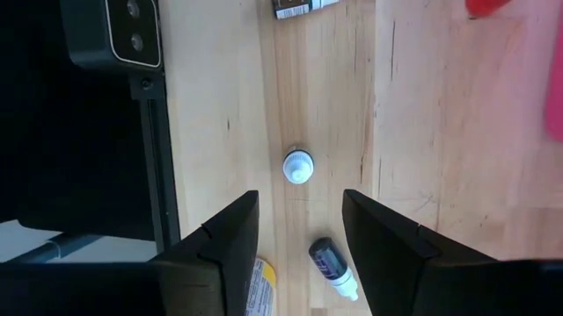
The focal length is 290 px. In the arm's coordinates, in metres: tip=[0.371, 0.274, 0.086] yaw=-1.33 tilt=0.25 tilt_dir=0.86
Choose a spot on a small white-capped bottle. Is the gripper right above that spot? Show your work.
Small white-capped bottle: pixel (296, 167)
Going straight down, the gripper lands at: (313, 173)
Offset right in the picture ~ -0.009 m
Offset up in the picture ~ 0.003 m
Picture right, in the arm's axes = (cos(yaw), sin(yaw)) = (cos(-1.33), sin(-1.33)) = (0.238, -0.971)
Picture up, in the arm's axes = (-sin(yaw), cos(yaw)) = (0.971, 0.238)
Move = offset right * picture right + offset up * picture up = -0.009 * (0.238, -0.971) + 0.003 * (0.971, 0.238) = (0.001, 0.009) m
New position = tip + move = (0.371, 0.274) + (0.001, 0.009) = (0.372, 0.283) m
Length of the move = sqrt(0.001**2 + 0.009**2) = 0.009 m
Lined up (within 0.02 m)? 0.009 < 0.02, so yes
